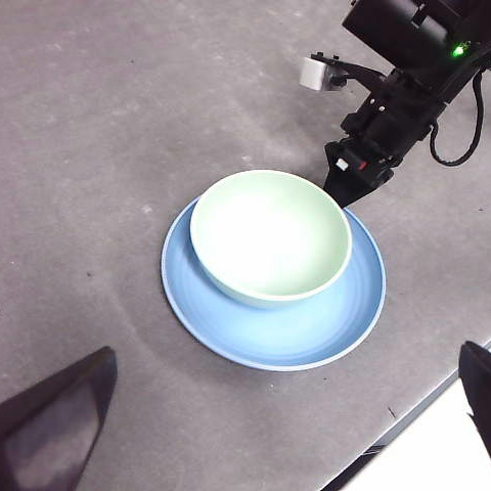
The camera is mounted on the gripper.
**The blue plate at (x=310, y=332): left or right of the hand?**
right

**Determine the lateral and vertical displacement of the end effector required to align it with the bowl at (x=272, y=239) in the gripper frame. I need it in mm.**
left by 18 mm; down by 76 mm

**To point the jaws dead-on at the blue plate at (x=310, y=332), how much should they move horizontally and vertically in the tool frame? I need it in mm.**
right by 16 mm; down by 139 mm

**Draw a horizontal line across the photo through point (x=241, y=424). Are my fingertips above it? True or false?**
true

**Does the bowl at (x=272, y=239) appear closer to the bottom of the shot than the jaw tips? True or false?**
false

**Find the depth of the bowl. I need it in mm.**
about 436 mm

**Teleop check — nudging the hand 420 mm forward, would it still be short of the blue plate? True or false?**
false

